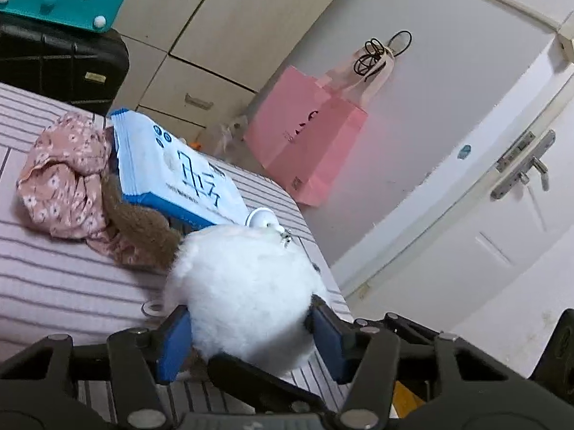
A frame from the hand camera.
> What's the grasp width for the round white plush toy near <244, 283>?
I'd put it at 6.4 centimetres.
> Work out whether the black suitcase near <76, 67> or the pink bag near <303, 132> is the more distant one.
I think the pink bag.
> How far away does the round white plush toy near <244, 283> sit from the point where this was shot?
The round white plush toy near <244, 283> sits about 15.1 centimetres away.
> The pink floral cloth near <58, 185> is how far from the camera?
Somewhere near 15.2 centimetres.
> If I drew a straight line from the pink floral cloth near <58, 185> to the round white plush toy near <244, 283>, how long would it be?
9.7 centimetres
